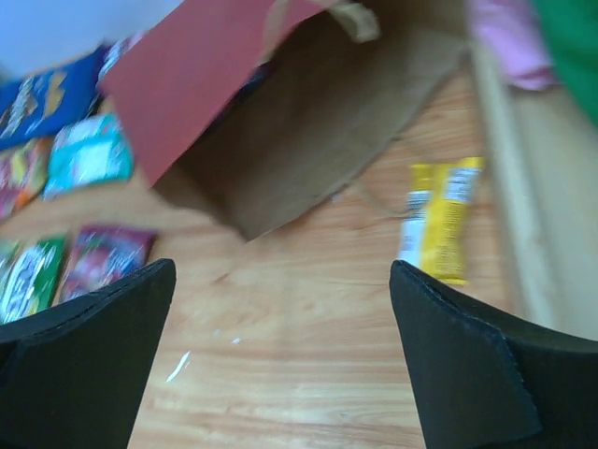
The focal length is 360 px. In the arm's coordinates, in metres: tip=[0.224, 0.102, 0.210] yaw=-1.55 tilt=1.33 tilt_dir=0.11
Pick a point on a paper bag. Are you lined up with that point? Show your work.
Paper bag: pixel (337, 97)
Spot straight below the gripper: (370, 336)
Offset right in the picture: about -0.013 m
Offset up in the picture: about 0.276 m
Picture right, in the arm's axes = (cos(yaw), sin(yaw)) = (cos(-1.55), sin(-1.55)) = (0.021, -1.000)
Picture up, in the arm's axes = (-sin(yaw), cos(yaw)) = (1.000, 0.021)
Move = offset right * picture right + offset up * picture up = -0.013 * (0.021, -1.000) + 0.276 * (1.000, 0.021) = (0.276, 0.019) m
Goal = tip + move = (0.224, 0.102) + (0.276, 0.019) = (0.500, 0.121) m
Length of the move = sqrt(0.276^2 + 0.019^2) = 0.277 m
Lined up (within 0.02 m)? 0.277 >= 0.02, so no
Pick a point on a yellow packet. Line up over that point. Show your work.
Yellow packet: pixel (439, 198)
Spot straight below the gripper: (370, 336)
Offset right in the picture: about 0.077 m
Offset up in the picture: about 0.111 m
Picture right, in the arm's axes = (cos(yaw), sin(yaw)) = (cos(-1.55), sin(-1.55)) = (0.021, -1.000)
Picture up, in the arm's axes = (-sin(yaw), cos(yaw)) = (1.000, 0.021)
Move = offset right * picture right + offset up * picture up = 0.077 * (0.021, -1.000) + 0.111 * (1.000, 0.021) = (0.113, -0.075) m
Goal = tip + move = (0.224, 0.102) + (0.113, -0.075) = (0.337, 0.027) m
Length of the move = sqrt(0.113^2 + (-0.075)^2) = 0.136 m
Lined up before the move (within 0.02 m)? 0.136 >= 0.02, so no
